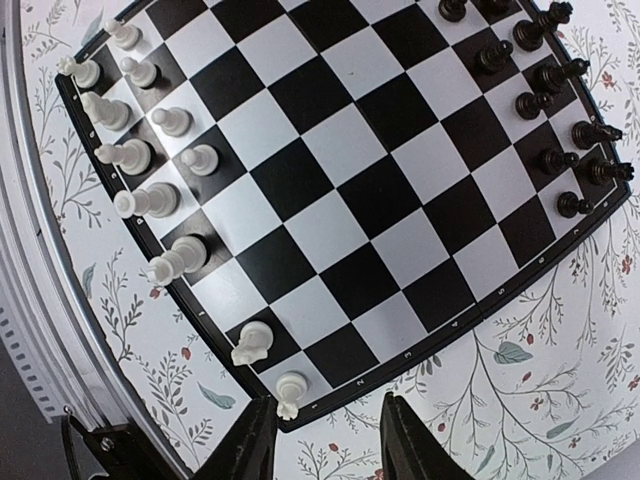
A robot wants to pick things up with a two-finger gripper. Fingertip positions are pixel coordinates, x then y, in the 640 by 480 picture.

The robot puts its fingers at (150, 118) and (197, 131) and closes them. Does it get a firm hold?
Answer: Yes

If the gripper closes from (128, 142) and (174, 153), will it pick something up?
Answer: No

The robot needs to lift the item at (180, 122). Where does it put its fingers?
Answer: [[150, 117], [198, 128]]

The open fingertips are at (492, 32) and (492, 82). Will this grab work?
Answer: Yes

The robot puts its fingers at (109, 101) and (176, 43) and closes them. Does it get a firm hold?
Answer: No

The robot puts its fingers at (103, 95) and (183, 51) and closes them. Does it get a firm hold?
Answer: No

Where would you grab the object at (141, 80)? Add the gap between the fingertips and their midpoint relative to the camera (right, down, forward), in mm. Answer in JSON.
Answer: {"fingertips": [[120, 73], [164, 74]], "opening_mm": 31, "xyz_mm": [-99, -90, 155]}

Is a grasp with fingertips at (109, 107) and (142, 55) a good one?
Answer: No

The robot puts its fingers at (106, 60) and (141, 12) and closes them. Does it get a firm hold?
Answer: Yes

